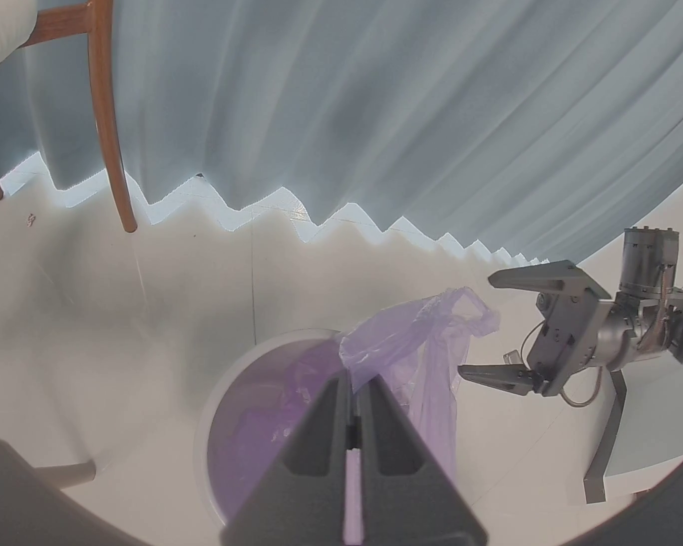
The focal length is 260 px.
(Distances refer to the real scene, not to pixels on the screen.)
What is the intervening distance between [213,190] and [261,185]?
155mm

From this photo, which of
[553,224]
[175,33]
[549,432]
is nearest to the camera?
[175,33]

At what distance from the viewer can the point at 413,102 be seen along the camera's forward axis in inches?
13.65

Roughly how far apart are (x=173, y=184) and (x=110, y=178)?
0.542 ft

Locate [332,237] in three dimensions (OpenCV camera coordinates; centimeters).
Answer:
(-2.5, -9.5, 69.4)

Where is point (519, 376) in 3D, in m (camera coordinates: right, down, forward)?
(0.160, 0.098, 0.200)

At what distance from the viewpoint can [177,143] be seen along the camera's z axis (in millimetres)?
407

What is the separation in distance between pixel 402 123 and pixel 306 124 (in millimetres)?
193

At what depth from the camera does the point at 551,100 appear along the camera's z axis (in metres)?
0.41

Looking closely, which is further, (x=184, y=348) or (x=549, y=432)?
(x=549, y=432)

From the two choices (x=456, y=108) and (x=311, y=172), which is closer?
(x=456, y=108)

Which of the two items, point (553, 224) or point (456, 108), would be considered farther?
point (553, 224)

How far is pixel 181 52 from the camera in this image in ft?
0.84

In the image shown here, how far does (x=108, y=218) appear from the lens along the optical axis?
42.5 cm

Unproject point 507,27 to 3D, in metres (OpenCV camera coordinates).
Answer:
(0.310, -0.443, 0.292)

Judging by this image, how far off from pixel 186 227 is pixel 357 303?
0.43m

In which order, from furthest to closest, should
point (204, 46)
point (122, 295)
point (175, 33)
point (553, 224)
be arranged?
1. point (553, 224)
2. point (122, 295)
3. point (204, 46)
4. point (175, 33)

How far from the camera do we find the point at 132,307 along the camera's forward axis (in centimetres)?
38.8

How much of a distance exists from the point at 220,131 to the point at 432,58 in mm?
396

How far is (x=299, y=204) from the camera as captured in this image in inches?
27.31

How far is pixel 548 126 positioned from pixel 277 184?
2.260ft

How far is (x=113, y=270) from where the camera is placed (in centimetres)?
39.6

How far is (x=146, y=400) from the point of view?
0.33m
